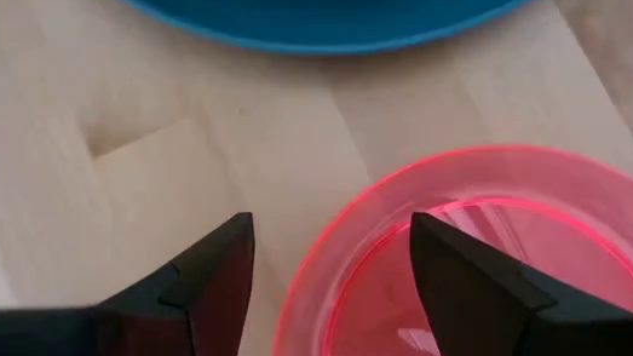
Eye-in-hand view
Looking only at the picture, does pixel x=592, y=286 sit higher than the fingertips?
no
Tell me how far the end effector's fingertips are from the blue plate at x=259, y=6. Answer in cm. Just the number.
9.0
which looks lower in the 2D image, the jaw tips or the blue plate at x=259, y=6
the jaw tips
